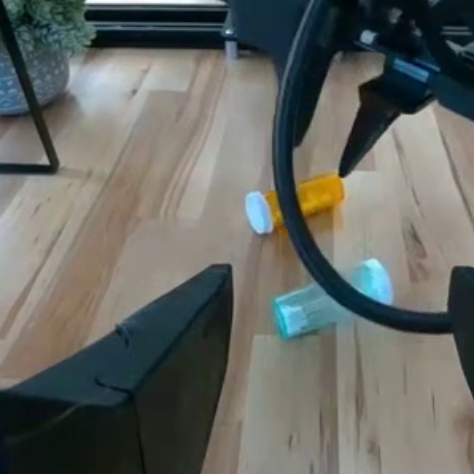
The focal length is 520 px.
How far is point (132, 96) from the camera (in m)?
0.466
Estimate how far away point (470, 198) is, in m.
0.361
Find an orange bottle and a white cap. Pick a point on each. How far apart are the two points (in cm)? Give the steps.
Orange bottle: pixel (320, 191), depth ≈ 33.6 cm
White cap: pixel (256, 205), depth ≈ 32.3 cm
Offset across the image ≈ 4.1 cm
Depth offset = 33.6 - 32.3 = 1.3 cm
Total distance = sqrt(offset across the image^2 + depth offset^2) = sqrt(4.1^2 + 1.3^2) = 4.3 cm
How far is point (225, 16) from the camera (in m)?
0.562
